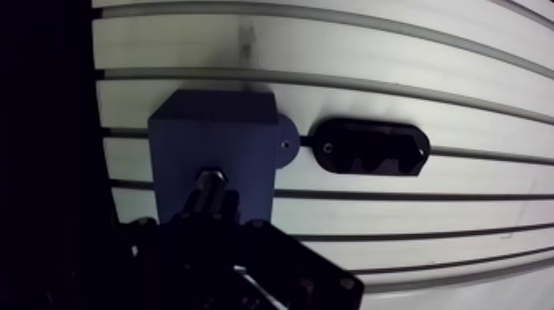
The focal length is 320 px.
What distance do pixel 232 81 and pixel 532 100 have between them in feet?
0.97

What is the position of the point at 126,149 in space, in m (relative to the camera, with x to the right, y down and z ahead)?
(-0.125, -0.012, 0.249)

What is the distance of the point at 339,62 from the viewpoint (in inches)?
8.82

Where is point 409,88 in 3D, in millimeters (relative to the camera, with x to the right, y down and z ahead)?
(113, -62, 242)

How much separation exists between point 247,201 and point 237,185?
0.042 feet

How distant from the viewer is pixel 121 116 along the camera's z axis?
235 mm

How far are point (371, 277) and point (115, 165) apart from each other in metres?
0.29

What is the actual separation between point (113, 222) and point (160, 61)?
15.3 cm

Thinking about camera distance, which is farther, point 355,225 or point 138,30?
point 355,225

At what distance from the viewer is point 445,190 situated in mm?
282

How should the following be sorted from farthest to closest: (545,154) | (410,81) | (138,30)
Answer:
(545,154), (410,81), (138,30)

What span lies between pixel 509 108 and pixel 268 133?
258mm

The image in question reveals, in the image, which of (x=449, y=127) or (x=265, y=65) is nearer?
(x=265, y=65)

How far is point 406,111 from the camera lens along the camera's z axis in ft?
0.80

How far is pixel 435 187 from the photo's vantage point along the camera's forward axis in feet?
0.92

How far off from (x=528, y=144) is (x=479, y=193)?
81 millimetres

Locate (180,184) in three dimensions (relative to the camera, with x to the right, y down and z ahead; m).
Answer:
(-0.056, 0.013, 0.185)

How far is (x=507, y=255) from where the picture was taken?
344 millimetres

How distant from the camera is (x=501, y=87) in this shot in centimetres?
23.4

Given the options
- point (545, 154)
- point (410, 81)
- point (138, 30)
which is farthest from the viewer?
point (545, 154)

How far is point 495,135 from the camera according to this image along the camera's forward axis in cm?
25.6

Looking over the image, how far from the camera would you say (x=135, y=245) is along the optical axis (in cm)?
11.8

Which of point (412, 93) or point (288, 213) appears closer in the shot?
point (412, 93)
